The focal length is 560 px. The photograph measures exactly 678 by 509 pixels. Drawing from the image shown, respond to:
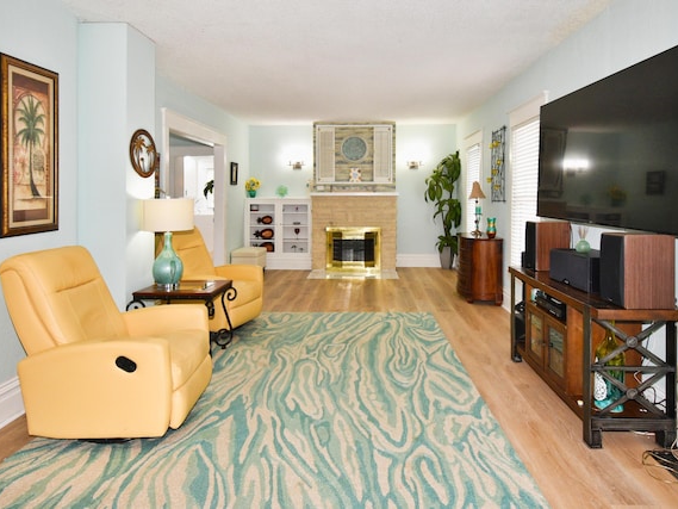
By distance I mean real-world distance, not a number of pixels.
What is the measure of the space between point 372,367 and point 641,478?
76.6 inches

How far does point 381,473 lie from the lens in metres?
2.45

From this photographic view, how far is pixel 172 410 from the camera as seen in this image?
2.74m

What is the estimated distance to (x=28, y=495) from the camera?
2.29 metres

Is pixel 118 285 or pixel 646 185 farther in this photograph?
pixel 118 285

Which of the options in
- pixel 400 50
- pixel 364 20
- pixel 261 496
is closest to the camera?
pixel 261 496

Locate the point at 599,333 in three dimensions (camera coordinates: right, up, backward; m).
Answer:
(1.46, -0.44, -3.12)

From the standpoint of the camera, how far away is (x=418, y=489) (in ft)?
7.60

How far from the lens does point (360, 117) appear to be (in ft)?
28.4

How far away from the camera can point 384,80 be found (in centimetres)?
595

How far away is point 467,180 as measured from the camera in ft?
27.8

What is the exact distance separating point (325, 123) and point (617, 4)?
241 inches

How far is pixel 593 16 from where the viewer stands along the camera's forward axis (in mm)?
3843

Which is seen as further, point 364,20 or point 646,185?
point 364,20

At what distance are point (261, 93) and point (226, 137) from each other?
61.8 inches

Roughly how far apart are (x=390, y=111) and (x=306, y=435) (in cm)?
601

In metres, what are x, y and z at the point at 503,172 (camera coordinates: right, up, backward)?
(1.86, 0.93, -6.33)

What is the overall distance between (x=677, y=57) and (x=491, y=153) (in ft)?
14.6

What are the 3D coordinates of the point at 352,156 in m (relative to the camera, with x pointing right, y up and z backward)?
(0.22, 1.64, -9.43)

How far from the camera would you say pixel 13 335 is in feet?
11.0

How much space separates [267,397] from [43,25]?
2693 mm

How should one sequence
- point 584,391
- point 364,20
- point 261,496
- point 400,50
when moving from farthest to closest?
1. point 400,50
2. point 364,20
3. point 584,391
4. point 261,496

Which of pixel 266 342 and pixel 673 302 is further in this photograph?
pixel 266 342
